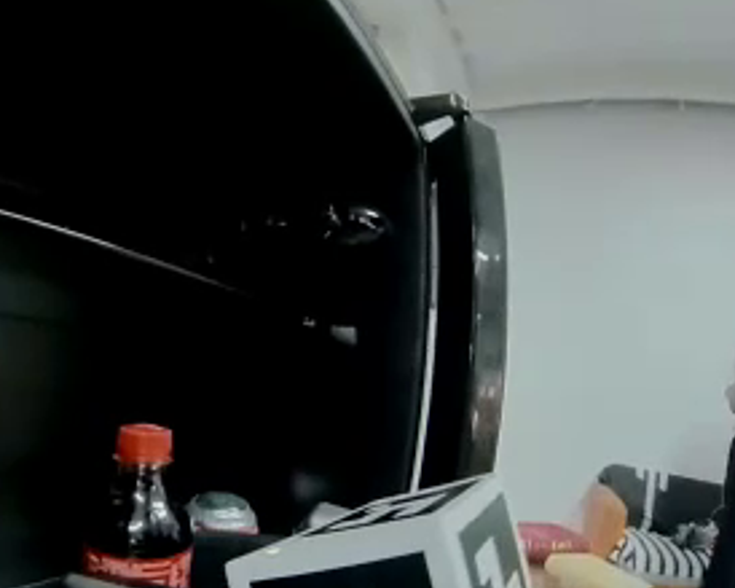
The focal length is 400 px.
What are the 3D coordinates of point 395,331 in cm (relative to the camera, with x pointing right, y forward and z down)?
(2.2, 33.8, 2.9)

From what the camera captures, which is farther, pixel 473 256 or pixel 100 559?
pixel 473 256

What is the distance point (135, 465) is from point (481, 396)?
0.840ft

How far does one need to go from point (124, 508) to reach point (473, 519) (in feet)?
0.52

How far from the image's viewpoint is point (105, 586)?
11.9cm

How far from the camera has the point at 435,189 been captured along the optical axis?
1.245 ft

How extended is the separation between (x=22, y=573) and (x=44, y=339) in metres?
0.25

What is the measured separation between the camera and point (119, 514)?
150 millimetres

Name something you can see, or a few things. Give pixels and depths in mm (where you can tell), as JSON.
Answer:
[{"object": "can", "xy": [221, 524]}, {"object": "bottle", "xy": [135, 514], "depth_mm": 154}]

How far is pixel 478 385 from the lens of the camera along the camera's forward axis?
325mm

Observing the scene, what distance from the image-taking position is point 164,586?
13.1 centimetres

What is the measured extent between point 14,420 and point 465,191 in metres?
0.45

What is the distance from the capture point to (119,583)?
124 mm

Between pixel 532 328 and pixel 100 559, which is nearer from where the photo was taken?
pixel 100 559

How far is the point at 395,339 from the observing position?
0.34 meters

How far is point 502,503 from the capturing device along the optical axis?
139 mm

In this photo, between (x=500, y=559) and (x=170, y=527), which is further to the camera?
(x=170, y=527)

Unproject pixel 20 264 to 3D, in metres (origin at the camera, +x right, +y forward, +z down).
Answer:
(-0.319, 0.304, -0.053)
